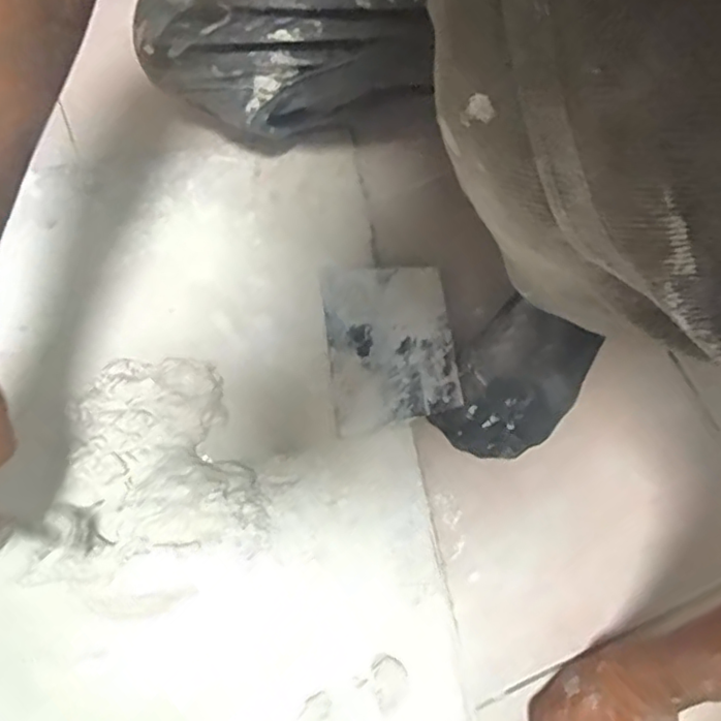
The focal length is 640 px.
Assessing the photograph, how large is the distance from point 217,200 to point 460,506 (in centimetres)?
33.1

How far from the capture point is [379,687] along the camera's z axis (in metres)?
0.422

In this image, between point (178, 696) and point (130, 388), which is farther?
point (130, 388)

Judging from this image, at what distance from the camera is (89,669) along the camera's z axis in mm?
427

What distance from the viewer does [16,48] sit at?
27.6cm

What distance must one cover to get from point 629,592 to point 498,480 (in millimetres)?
121

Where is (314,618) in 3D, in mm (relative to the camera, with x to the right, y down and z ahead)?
(-32, 178, 441)

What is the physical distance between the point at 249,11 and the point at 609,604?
49.7 centimetres

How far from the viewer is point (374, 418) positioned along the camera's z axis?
1.604 feet

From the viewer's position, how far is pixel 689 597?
47.5 cm

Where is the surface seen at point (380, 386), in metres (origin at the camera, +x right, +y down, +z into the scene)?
(0.016, 0.021, 0.499)

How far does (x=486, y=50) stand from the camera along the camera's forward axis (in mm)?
136

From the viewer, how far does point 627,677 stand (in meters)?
0.399

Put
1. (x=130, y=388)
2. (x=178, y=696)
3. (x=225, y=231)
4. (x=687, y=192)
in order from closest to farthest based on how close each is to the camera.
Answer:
(x=687, y=192), (x=178, y=696), (x=130, y=388), (x=225, y=231)

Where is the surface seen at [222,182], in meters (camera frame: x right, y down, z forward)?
(-0.122, -0.158, 0.567)

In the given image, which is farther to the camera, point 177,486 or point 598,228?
point 177,486

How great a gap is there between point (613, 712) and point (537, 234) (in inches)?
14.96

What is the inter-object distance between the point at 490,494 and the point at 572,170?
396 mm

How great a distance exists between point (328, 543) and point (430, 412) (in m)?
0.122

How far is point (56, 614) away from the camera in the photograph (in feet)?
1.425

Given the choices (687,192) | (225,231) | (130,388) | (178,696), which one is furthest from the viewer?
(225,231)

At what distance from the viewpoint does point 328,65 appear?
45.1 centimetres
